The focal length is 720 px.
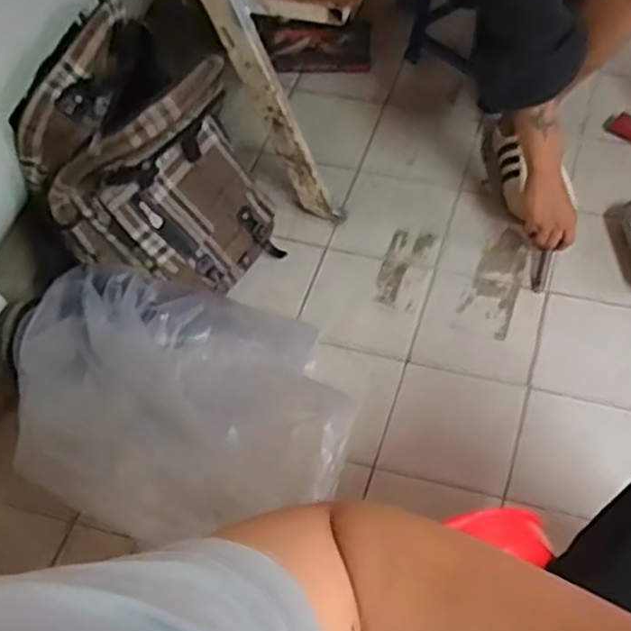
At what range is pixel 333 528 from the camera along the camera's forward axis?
1.051 feet

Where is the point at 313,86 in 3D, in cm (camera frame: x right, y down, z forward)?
(0.2, -44.8, 155.7)

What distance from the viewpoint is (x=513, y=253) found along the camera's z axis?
4.135 ft

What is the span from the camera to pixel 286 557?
0.969 feet

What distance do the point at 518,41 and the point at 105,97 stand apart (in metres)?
0.55

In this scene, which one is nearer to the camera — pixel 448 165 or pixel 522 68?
pixel 522 68

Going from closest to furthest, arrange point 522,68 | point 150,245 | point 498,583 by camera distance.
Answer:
point 498,583, point 522,68, point 150,245

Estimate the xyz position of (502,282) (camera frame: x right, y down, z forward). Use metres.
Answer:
(0.320, -0.051, 1.228)

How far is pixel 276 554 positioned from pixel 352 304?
0.95 meters

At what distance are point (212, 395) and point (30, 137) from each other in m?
0.44

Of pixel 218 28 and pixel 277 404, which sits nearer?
pixel 277 404

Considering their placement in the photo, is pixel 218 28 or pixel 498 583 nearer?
pixel 498 583

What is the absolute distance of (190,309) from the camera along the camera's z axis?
1041mm

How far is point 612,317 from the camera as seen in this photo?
46.14 inches

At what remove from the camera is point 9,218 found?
1.09 metres

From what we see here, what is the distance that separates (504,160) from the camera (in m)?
1.33

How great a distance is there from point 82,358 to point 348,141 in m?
0.75

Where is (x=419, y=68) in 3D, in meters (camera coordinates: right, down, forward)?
(0.218, -0.488, 1.555)

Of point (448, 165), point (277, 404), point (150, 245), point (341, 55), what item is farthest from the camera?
point (341, 55)

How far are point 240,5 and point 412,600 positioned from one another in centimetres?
98.0

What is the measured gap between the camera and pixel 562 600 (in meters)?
0.26

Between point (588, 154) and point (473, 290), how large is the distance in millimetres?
387

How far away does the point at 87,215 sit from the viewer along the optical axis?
111.8 cm
